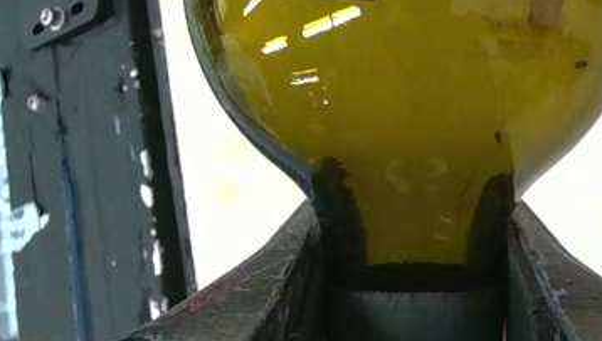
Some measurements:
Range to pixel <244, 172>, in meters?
I'd say 0.35 meters.

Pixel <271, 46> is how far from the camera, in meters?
It's 0.10 meters away.

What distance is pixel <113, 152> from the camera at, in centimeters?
Its depth is about 41 centimeters.

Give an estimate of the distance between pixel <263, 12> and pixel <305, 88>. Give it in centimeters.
Just about 1 centimeter.

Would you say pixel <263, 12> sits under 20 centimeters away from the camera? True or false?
true

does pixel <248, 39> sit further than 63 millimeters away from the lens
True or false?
true

